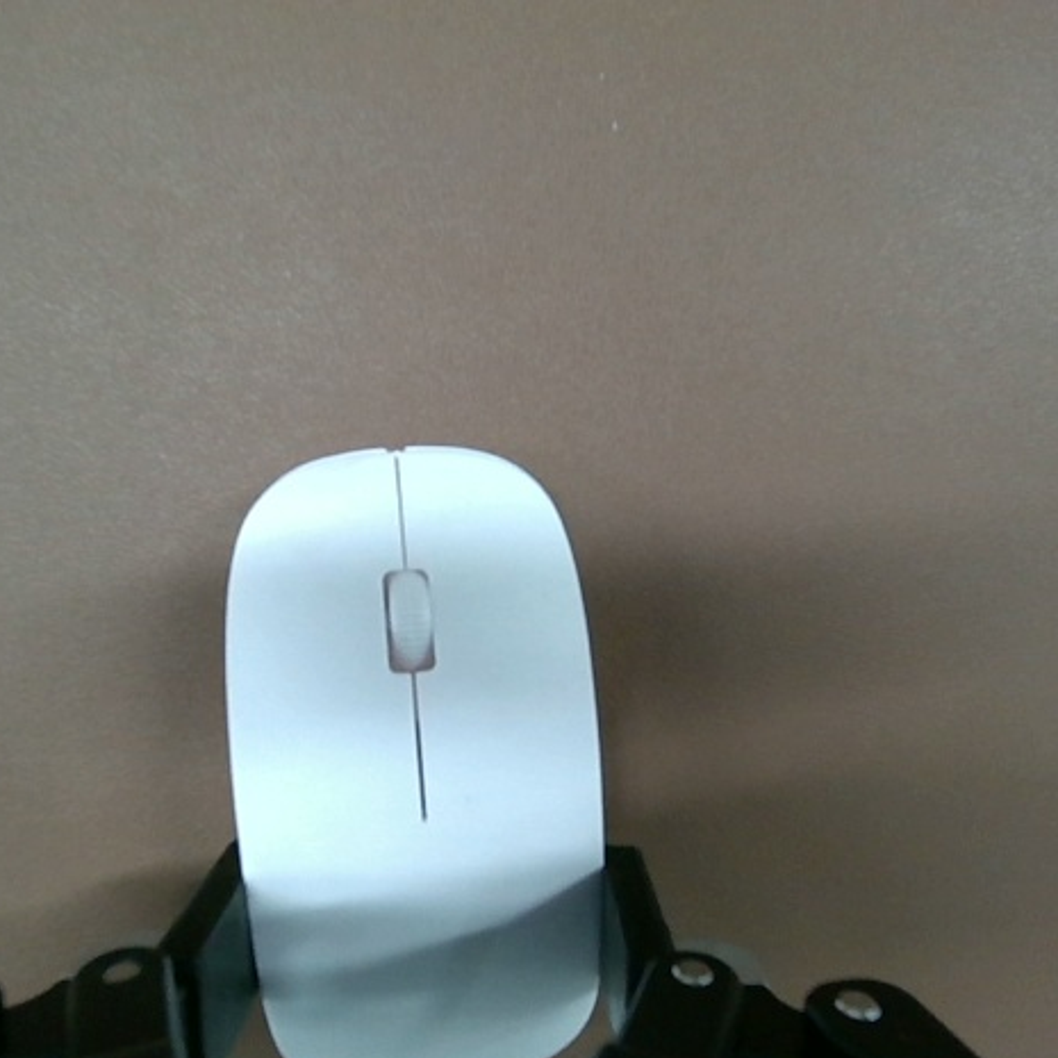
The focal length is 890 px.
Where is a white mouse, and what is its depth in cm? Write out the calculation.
Position in the image: (417, 749)
Edges: (233, 783), (598, 753)
Size in the image = √((598 − 233)² + (783 − 753)²) = 366 px
Actual size ≈ 5.7 cm
Distance from the camera = focal length × actual size / size in the image = 890 × 5.7 / 366 = 13.9 cm
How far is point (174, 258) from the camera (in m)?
0.15
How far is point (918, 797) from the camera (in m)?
0.17
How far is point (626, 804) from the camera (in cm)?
16.5
